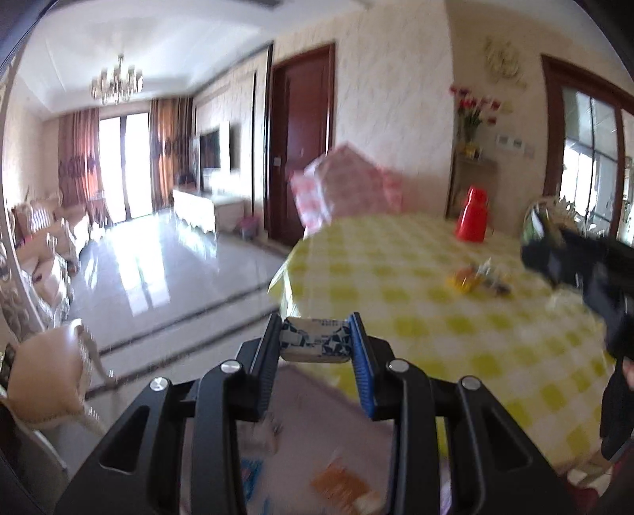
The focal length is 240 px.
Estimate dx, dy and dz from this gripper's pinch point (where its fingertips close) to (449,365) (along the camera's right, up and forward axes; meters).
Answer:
(0.212, -0.131, 0.192)

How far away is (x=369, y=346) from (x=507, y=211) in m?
1.97

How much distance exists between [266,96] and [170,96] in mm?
3119

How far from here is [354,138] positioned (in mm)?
1799

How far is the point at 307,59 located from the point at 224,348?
271.0cm

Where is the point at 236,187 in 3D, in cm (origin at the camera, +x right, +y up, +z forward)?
(-116.1, 106.1, 329.3)

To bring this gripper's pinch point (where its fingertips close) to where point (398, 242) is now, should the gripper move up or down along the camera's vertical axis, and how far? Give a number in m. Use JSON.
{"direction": "up", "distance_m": 0.100}

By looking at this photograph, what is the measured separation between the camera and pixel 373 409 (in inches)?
2.68

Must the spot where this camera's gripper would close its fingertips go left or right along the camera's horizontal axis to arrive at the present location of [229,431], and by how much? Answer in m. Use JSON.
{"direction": "left", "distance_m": 0.024}

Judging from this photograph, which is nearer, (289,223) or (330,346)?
(330,346)

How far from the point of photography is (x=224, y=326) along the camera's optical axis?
5.097 ft

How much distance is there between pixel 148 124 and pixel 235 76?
2.40m

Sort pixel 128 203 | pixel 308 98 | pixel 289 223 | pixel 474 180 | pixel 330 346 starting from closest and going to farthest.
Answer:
1. pixel 330 346
2. pixel 474 180
3. pixel 308 98
4. pixel 289 223
5. pixel 128 203

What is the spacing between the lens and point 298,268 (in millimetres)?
616

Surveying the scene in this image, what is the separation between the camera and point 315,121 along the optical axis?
212.0 centimetres

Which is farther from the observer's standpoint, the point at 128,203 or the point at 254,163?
the point at 128,203

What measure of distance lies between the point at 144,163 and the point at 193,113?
1445mm

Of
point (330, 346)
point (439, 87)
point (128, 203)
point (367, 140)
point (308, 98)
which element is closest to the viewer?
point (330, 346)

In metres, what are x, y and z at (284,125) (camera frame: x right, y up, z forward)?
(-0.362, 1.517, 2.420)

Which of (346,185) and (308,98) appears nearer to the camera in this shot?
(346,185)

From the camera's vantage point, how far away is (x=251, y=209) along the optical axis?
10.339 feet

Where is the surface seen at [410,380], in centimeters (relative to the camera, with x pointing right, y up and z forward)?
(3.2, -4.1, 7.2)

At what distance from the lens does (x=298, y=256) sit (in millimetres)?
687

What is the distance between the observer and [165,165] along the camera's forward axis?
13.567 ft

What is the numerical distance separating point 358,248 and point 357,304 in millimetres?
319

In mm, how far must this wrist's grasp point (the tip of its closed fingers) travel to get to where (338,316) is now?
323

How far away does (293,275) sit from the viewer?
581mm
